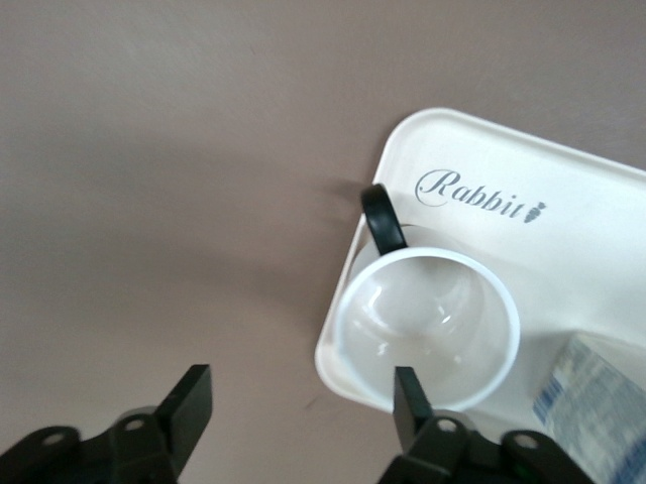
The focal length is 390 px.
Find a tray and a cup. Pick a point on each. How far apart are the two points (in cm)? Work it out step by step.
Tray: pixel (546, 212), depth: about 25.8 cm
Cup: pixel (420, 307), depth: about 28.2 cm
Gap in the image plane: about 10.3 cm
Depth gap = 28.2 - 25.8 = 2.4 cm
Distance = sqrt(gap in the image plane^2 + depth gap^2) = sqrt(10.3^2 + 2.4^2) = 10.6 cm
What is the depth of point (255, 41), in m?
0.258
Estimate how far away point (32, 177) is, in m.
0.298
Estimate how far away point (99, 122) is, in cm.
28.2
